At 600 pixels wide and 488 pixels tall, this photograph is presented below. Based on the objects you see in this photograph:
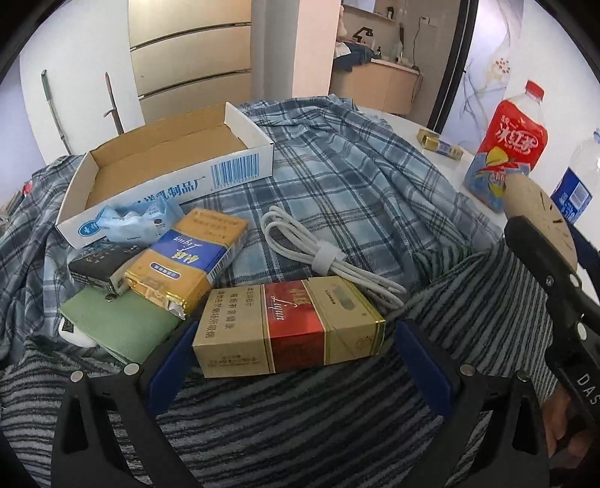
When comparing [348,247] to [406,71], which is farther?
[406,71]

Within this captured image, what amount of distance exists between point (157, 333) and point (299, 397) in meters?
0.08

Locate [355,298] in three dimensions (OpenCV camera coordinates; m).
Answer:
(0.030, 0.025, 0.120)

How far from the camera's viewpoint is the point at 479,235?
0.19 m

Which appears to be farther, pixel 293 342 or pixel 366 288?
pixel 366 288

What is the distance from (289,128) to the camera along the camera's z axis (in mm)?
321

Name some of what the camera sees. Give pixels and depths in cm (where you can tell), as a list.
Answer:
- open cardboard tray (169, 173)
- blue plaid shirt (338, 169): 26.1 cm
- striped towel (300, 432): 8.5 cm
- coiled white cable (323, 255)
- tissue pack (135, 222): 13.9 cm
- green pouch (120, 327): 9.9 cm

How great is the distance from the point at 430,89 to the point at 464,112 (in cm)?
33.5

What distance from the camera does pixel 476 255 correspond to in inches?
5.15

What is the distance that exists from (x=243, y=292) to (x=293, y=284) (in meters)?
0.03

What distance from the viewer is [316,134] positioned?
0.30m

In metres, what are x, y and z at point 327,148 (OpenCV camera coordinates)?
(0.037, -0.138, 0.282)

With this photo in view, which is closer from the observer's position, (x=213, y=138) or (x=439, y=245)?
(x=439, y=245)

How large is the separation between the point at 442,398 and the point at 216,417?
100 millimetres

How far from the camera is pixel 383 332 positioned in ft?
0.34

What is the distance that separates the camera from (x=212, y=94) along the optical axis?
0.81 m

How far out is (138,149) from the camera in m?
0.27

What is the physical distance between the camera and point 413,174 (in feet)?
0.77
